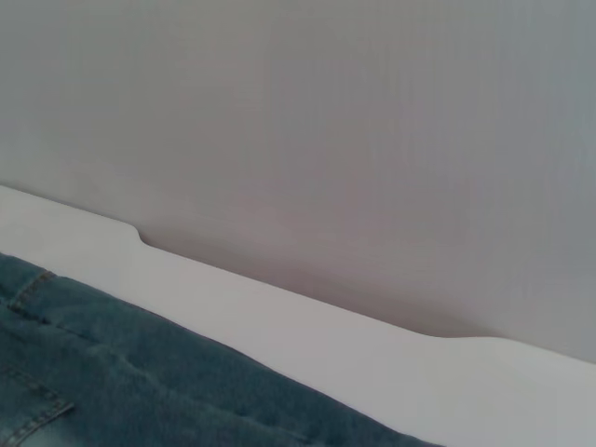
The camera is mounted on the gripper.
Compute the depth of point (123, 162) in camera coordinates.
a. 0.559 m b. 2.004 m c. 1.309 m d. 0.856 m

a

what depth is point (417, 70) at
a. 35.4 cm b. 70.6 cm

a

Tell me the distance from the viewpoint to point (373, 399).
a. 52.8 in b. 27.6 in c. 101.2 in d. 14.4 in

d

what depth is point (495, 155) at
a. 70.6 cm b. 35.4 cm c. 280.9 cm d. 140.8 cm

b

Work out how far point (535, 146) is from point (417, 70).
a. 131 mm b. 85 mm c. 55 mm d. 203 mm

b

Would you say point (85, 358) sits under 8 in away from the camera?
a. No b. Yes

a

